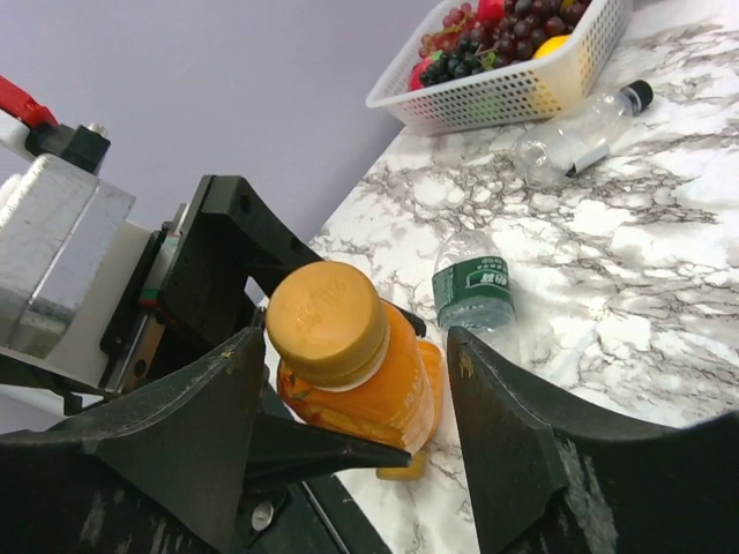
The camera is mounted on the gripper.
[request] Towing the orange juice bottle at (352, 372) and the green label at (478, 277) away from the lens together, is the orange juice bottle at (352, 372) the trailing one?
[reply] yes
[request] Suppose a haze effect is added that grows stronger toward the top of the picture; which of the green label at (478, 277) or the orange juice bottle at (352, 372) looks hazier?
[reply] the green label
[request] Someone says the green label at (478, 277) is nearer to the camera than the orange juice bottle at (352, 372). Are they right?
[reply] no
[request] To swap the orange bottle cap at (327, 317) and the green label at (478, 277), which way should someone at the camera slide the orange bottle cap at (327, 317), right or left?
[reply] right
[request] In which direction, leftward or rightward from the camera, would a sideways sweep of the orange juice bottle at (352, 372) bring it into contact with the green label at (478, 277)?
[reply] rightward
